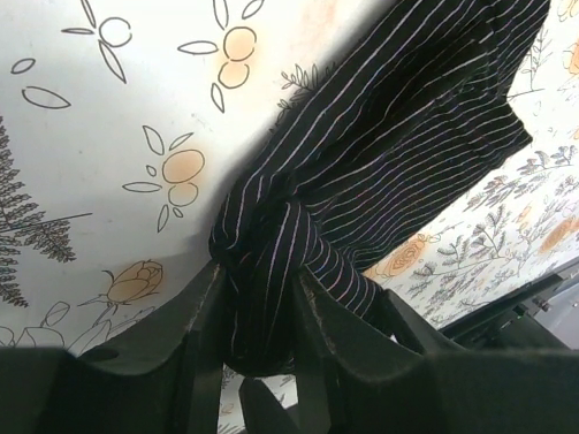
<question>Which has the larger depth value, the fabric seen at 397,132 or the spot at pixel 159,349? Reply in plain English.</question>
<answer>the fabric seen at 397,132</answer>
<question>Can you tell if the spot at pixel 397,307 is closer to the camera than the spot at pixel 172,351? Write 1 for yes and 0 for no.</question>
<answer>0</answer>
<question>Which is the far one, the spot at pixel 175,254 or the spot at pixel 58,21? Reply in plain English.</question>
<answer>The spot at pixel 175,254 lies farther out.</answer>
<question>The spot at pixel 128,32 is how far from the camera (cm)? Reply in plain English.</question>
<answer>9.6 centimetres from the camera.</answer>
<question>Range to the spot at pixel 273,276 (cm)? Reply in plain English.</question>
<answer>I'd say 13.6 centimetres.</answer>
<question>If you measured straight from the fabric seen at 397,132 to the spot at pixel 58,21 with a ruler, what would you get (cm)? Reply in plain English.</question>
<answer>It comes to 9.8 centimetres.</answer>
